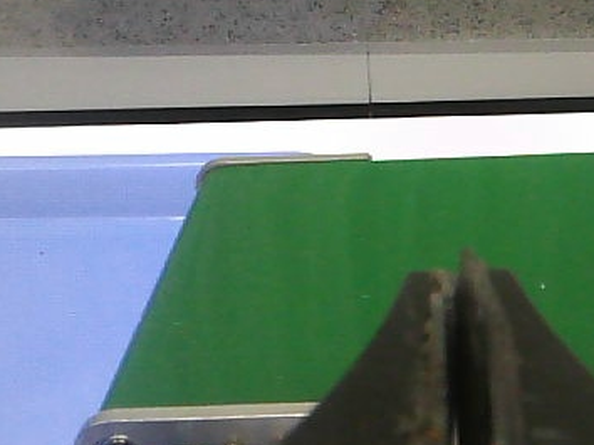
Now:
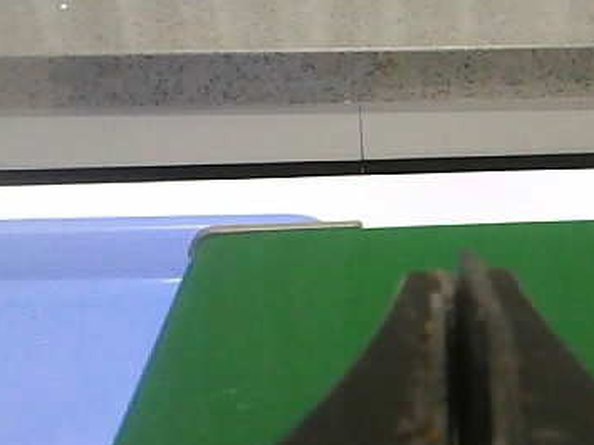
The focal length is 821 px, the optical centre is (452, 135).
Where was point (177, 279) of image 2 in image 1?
[182, 215]
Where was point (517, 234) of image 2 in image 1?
[528, 166]
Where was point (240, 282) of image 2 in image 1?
[247, 211]
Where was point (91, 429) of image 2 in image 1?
[98, 358]
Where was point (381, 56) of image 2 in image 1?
out of view
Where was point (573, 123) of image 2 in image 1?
[583, 65]
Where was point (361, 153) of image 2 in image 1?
[369, 96]
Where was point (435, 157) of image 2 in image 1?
[443, 99]
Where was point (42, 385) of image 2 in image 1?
[49, 316]
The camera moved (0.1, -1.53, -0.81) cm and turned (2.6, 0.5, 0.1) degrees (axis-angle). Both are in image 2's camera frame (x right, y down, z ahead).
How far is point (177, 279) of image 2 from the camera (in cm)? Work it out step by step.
Match in image 1: (182, 215)
Lens distortion: small
Corrected for the turn = (182, 215) rotated by (-2.6, -0.5, -0.1) degrees = (173, 254)
Shift in y = 254 − 279 = -25 px
Pixels from centre = 254 − 135 = 119 px
Depth = (focal length × move down − pixels from centre × move ahead) ÷ shift = (821 × (-1.53) − 119 × (-0.81)) ÷ (-25) = (-1256.13 − (-96.39)) ÷ (-25) = -1159.74 ÷ (-25) = 46.4 cm
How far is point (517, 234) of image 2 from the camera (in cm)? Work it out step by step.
Match in image 1: (528, 166)
Lens distortion: small
Corrected for the turn = (528, 166) rotated by (-2.6, -0.5, -0.1) degrees = (521, 203)
Shift in y = 203 − 234 = -31 px
Pixels from centre = 203 − 135 = 68 px
Depth = (focal length × move down − pixels from centre × move ahead) ÷ shift = (821 × (-1.53) − 68 × (-0.81)) ÷ (-31) = (-1256.13 − (-55.08)) ÷ (-31) = -1201.05 ÷ (-31) = 38.7 cm
